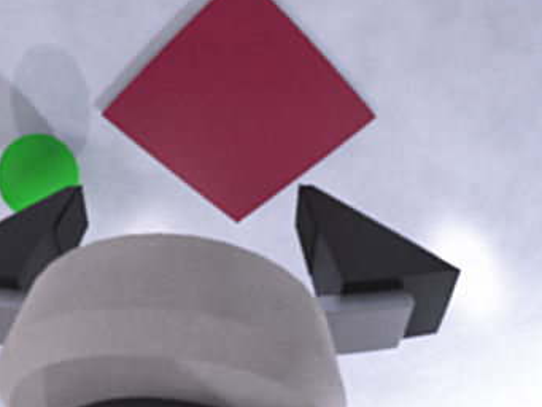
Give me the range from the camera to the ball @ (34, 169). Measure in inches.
6.1 inches
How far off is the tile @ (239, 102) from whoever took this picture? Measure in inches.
7.0 inches
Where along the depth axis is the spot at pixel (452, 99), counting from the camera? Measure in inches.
7.4 inches
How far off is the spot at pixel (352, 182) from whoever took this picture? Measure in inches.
8.4 inches
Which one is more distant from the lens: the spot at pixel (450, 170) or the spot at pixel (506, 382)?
The spot at pixel (506, 382)
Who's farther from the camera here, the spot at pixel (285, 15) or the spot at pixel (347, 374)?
The spot at pixel (347, 374)
